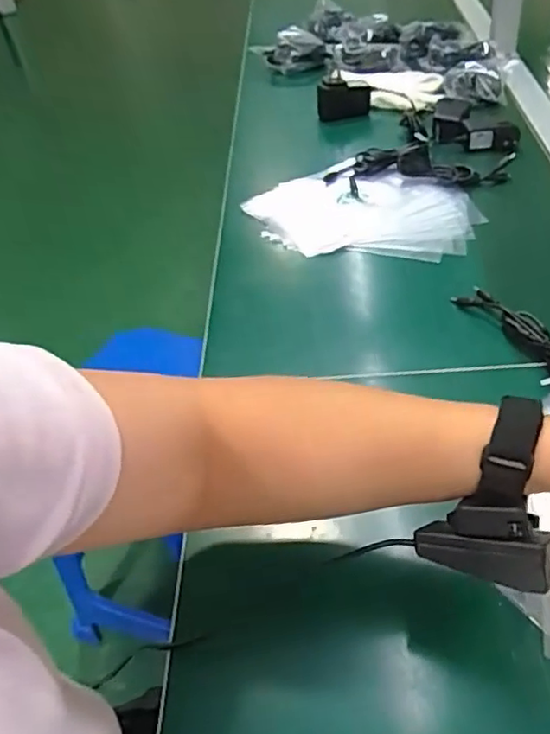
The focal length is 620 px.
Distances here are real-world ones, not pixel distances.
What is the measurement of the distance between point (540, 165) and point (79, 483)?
2.171 ft

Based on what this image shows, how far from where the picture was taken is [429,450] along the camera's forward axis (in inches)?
12.56

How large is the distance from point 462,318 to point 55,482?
0.404m

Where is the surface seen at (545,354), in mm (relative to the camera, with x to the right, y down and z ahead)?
(230, -9, 485)

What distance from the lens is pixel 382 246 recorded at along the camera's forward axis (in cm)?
64.2

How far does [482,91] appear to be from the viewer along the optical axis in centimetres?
87.5

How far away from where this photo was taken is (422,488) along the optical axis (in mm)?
324

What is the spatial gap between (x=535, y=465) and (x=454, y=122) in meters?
0.628

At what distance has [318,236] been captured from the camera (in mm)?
653

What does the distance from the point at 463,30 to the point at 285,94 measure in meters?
0.316

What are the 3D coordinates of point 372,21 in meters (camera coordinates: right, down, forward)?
(0.181, -0.560, 1.072)

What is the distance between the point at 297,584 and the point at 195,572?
62 mm

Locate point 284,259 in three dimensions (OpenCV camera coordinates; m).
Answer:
(0.022, -0.102, 0.648)

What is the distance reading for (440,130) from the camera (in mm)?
789

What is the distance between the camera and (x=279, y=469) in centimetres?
33.7

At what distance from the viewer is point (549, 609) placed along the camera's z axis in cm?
32.6

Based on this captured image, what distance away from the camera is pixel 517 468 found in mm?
288

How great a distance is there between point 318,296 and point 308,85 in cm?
49.0
